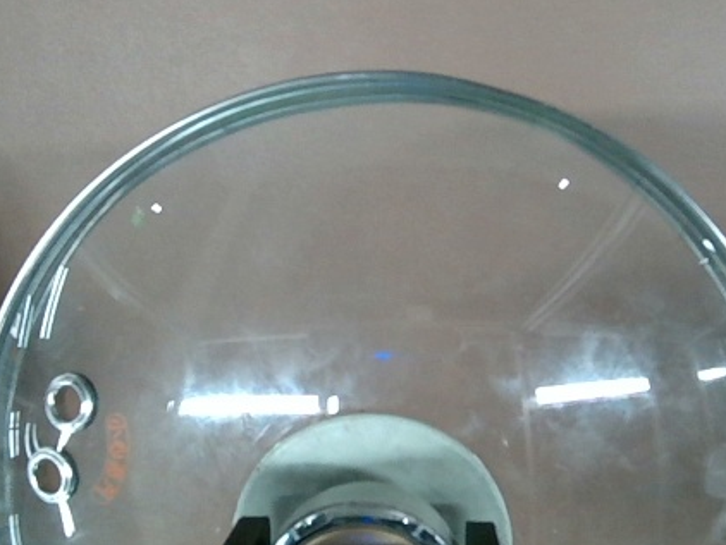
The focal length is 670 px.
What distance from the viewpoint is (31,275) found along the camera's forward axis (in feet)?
0.631

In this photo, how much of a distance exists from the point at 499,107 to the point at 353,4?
0.259 meters

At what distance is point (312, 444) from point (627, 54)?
0.349 metres

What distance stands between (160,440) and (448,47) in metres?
0.302

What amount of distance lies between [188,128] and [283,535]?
11.9 cm

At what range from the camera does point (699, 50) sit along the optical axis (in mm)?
401

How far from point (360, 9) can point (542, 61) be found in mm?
115

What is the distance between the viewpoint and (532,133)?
7.55 inches

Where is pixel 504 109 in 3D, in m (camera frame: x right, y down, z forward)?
(0.040, -0.045, 0.188)

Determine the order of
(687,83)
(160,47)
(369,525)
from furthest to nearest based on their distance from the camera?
(160,47)
(687,83)
(369,525)

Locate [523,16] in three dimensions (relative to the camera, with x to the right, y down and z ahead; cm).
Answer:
(9.7, -15.4, 40.8)

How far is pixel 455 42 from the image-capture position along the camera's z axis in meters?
0.415

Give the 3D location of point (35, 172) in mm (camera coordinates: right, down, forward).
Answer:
(-215, -65, 458)

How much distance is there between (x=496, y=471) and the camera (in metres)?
0.261

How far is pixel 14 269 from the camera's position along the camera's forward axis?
475 mm

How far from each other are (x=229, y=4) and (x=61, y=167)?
153 mm

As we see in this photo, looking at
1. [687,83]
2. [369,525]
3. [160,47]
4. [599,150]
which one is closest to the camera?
[369,525]

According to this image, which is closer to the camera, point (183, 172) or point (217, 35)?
point (183, 172)

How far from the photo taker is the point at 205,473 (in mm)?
212

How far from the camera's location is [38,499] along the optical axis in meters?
0.199

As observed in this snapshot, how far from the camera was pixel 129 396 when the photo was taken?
212mm

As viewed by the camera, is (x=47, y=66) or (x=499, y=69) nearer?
(x=499, y=69)
